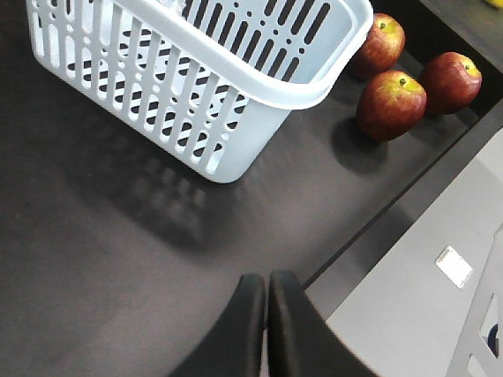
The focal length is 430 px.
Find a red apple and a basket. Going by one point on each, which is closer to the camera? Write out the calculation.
Red apple: at (393, 101), depth ≈ 47.8 cm
Basket: at (138, 64), depth ≈ 33.4 cm
Compare the depths: 33.4 < 47.8
Closer: basket
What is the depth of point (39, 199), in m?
0.332
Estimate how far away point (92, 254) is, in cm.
32.4
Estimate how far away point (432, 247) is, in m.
1.516
